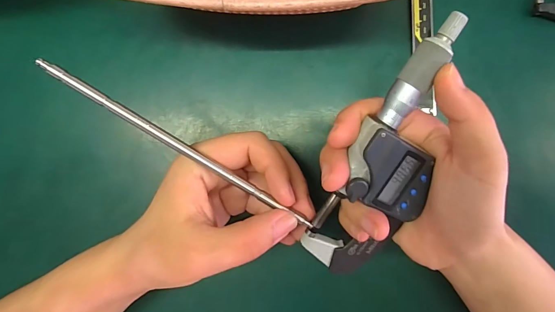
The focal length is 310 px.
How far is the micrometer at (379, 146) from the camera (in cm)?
17.3
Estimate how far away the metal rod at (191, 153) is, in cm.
16.9
